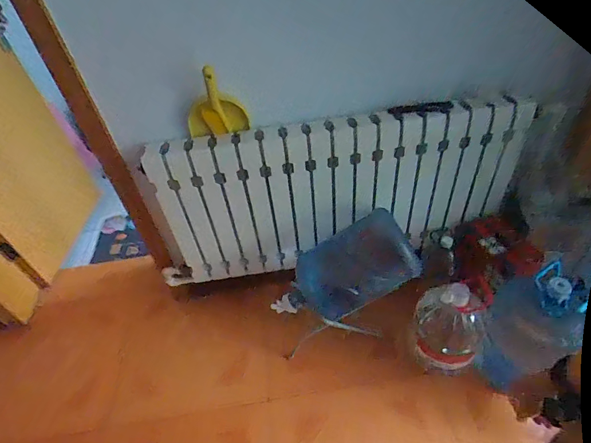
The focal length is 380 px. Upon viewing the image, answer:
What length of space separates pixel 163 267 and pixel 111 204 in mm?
814

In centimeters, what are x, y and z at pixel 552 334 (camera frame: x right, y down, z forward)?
(74.7, 32.9, 109.3)

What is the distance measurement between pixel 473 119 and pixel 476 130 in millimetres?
43

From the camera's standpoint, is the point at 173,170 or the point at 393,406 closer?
the point at 173,170

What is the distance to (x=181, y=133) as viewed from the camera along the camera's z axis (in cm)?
110.4

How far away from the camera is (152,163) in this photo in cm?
109.7

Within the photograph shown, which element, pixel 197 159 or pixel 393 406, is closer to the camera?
pixel 197 159

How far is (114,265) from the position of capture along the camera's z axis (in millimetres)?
1721

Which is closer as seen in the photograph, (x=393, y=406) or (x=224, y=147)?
(x=224, y=147)

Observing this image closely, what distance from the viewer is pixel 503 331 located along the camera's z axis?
116.8cm

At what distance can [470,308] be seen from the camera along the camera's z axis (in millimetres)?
1155

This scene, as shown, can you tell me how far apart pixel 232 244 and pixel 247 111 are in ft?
1.544

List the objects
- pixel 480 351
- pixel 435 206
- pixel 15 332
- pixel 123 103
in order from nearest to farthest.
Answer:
pixel 123 103, pixel 480 351, pixel 435 206, pixel 15 332

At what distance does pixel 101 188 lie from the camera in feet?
6.583

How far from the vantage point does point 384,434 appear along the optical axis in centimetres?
124.8

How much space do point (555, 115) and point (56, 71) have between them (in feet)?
4.751

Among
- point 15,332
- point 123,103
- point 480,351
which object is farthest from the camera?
point 15,332

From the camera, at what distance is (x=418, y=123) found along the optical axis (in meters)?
1.137

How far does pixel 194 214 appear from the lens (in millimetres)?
1242

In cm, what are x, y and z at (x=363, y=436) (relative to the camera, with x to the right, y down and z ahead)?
(22.6, 71.2, 124.1)

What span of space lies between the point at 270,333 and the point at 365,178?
29.12 inches

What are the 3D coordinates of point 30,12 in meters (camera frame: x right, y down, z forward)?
(-0.633, -0.499, 0.899)

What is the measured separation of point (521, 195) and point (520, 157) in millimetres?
158
